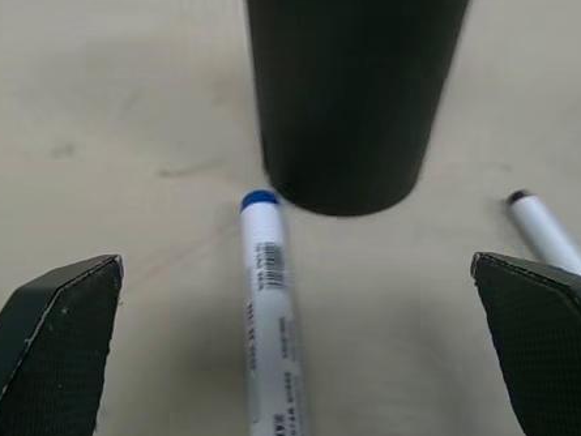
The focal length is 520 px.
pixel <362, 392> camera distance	145 mm.
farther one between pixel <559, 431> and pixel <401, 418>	Pixel <401, 418>.
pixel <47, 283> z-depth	76 mm.
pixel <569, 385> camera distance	75 mm.
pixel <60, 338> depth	72 mm.
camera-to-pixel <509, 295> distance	92 mm.
